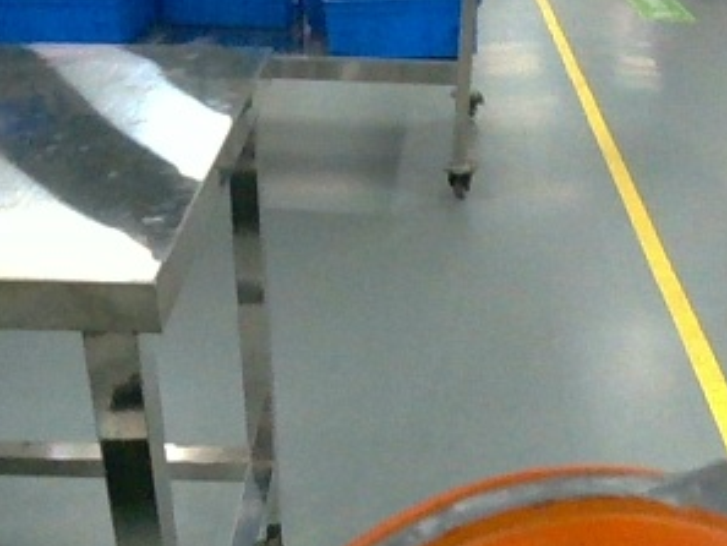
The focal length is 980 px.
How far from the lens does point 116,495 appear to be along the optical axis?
0.722 metres

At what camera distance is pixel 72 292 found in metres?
0.643

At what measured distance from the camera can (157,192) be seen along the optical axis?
787 millimetres

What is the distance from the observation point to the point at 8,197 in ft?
2.538

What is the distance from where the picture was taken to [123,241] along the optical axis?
27.55 inches

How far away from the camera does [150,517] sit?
73.3cm

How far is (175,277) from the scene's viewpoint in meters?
0.680
